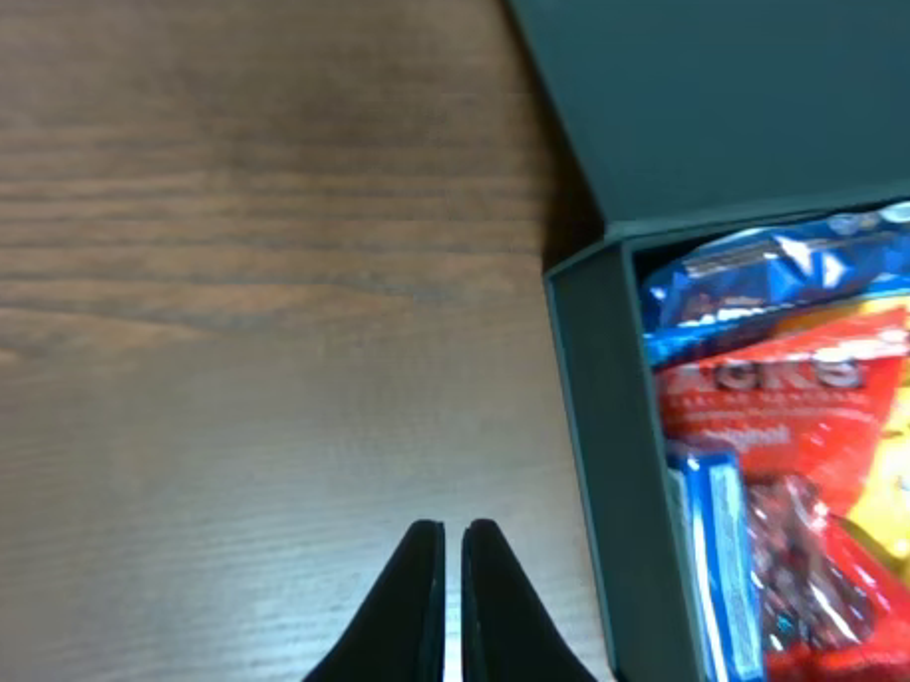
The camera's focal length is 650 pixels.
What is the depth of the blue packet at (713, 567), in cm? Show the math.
True size ≈ 2.0 cm
Endpoints: (692, 571), (750, 561)
Size in the image = √((750 - 692)² + (571 - 561)²) = 59 px
Depth = focal length · true size / size in the image = 650 · 2.0 / 59 = 22.0 cm
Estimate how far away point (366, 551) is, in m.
0.271
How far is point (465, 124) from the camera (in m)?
0.289
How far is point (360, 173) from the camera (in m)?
0.281
